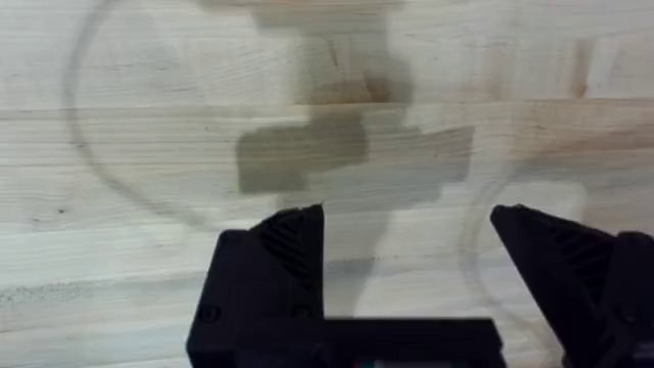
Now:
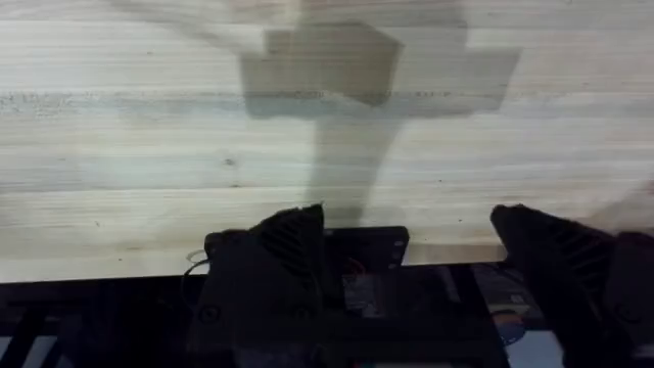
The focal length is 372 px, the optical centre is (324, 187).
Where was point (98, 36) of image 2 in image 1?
[120, 236]
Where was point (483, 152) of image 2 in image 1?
[437, 301]
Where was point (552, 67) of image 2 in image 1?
[471, 231]
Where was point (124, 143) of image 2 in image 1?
[126, 319]
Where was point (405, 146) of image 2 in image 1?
[369, 301]
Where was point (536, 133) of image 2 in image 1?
[476, 281]
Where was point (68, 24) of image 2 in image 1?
[100, 229]
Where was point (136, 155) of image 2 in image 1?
[135, 329]
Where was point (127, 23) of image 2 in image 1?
[144, 225]
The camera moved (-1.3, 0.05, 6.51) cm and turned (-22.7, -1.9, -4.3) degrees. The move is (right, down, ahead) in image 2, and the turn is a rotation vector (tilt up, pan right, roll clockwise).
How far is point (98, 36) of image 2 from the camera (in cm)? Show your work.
In image 1: (120, 236)
Lens distortion: small
Without the rotation = (120, 236) rotated by (22.7, 1.9, 4.3) degrees = (132, 71)
Shift in y = 71 − 36 = 35 px
Pixels from centre = 71 − 187 = -116 px
Depth = (focal length × move down − pixels from centre × move ahead) ÷ shift = (372 × 0.05 − (-116) × 6.51) ÷ 35 = (18.6 − (-755.16)) ÷ 35 = 773.76 ÷ 35 = 22.1 cm
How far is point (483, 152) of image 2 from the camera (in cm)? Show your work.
In image 1: (437, 301)
Lens distortion: small
Without the rotation = (437, 301) rotated by (22.7, 1.9, 4.3) degrees = (442, 159)
Shift in x = 442 − 483 = -41 px
Pixels from centre = 442 − 324 = 118 px
Depth = (focal length × move right − pixels from centre × move ahead) ÷ shift = (372 × (-1.3) − 118 × 6.51) ÷ (-41) = (-483.6 − 768.18) ÷ (-41) = -1251.78 ÷ (-41) = 30.5 cm
